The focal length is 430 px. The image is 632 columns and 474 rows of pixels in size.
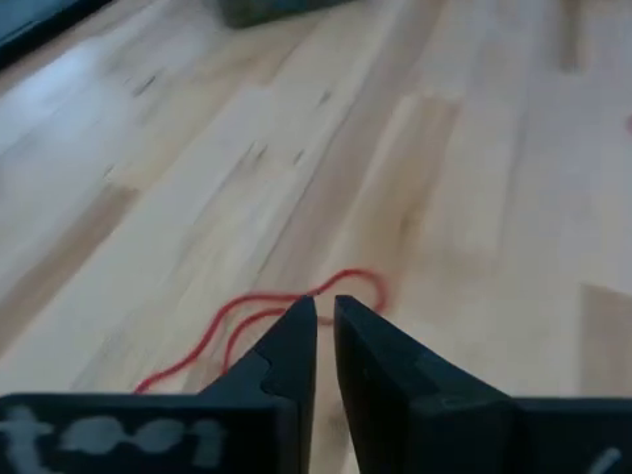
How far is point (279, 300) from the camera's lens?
229mm

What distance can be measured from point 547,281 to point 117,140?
11.95 inches

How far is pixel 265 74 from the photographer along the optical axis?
0.374m

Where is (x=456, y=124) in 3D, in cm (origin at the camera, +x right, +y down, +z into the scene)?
(10.5, -8.5, 32.9)

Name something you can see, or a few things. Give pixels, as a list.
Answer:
- mid-table band [265,314]

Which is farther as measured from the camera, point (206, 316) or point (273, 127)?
point (273, 127)

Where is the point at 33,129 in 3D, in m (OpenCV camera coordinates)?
(-0.225, -0.086, 0.324)

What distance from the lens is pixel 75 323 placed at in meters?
0.218

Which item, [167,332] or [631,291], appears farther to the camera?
[631,291]

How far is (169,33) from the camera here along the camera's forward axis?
0.425 metres

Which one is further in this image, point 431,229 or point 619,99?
point 619,99

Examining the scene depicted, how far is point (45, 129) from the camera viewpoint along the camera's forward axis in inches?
12.76

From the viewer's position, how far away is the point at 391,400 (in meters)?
0.066

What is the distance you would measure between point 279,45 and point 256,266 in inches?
10.20

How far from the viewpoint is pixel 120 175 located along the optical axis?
0.955ft

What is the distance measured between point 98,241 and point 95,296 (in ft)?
0.136

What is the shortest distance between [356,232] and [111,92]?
9.99 inches

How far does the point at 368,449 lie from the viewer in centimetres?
7.8
